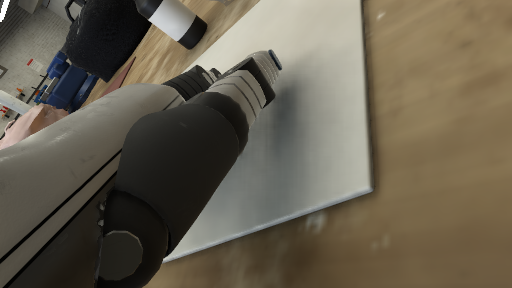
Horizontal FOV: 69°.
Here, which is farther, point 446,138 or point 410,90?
point 410,90

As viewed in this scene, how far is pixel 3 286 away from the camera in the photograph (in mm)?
69

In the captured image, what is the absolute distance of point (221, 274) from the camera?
0.618 feet

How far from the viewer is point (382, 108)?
16.2cm

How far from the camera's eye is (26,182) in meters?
0.083

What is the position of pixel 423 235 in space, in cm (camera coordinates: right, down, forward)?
(5.3, 2.9, 11.8)

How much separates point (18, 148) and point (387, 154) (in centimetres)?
12.3

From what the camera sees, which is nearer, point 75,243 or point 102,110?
point 75,243

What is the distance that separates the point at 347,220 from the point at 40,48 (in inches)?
506.91

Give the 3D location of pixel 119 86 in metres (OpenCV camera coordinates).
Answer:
(-0.317, -0.133, 0.863)

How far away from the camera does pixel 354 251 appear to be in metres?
0.134

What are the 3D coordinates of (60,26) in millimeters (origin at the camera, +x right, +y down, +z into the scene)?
(-6069, -3648, 11551)

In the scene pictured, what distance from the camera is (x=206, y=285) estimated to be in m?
0.193

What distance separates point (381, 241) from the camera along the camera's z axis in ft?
0.420

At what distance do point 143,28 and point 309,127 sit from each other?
96.4cm

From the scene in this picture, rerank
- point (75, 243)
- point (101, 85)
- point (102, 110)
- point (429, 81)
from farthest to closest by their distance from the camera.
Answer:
point (101, 85) > point (429, 81) > point (102, 110) > point (75, 243)

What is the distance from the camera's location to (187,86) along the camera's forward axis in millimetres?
195

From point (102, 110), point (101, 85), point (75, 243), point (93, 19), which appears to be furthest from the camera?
point (101, 85)

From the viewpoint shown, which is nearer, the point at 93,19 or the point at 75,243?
the point at 75,243

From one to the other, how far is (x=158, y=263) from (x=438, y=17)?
15.3 centimetres

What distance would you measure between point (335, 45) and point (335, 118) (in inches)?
2.25

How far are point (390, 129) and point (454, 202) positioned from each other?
44mm

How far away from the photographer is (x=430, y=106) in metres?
0.143
